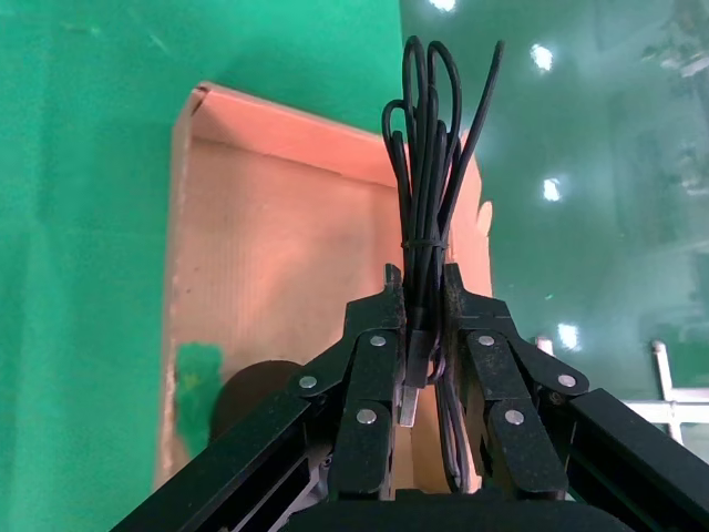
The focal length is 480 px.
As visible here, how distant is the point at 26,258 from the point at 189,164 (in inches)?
3.89

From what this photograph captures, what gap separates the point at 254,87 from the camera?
0.340m

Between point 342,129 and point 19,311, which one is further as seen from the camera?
point 342,129

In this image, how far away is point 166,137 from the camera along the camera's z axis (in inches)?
11.63

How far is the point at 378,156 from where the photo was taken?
1.125ft

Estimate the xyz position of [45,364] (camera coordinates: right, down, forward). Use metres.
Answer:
(-0.145, 0.046, 0.236)

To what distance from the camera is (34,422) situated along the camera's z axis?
0.229 m

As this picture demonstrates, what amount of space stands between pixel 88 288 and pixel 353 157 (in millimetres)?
184

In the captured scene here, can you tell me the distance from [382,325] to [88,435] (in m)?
0.192

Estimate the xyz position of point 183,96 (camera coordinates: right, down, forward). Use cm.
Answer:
(-10.5, -10.4, 30.7)

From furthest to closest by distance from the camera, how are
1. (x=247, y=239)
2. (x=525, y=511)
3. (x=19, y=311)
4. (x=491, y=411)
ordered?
(x=247, y=239), (x=19, y=311), (x=491, y=411), (x=525, y=511)

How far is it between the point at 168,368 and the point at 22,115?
147 mm

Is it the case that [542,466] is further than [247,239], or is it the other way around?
[247,239]

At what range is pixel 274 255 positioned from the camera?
0.316m

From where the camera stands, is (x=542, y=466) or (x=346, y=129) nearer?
(x=542, y=466)

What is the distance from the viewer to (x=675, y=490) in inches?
2.78

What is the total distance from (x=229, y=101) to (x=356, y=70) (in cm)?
16.3

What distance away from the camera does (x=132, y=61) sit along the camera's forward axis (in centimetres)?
29.4

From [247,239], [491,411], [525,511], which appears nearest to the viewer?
[525,511]

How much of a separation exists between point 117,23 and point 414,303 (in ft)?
0.865

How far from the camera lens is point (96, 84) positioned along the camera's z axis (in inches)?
11.02

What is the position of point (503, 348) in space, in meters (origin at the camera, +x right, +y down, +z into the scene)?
(0.034, 0.019, 0.106)

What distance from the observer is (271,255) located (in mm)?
315
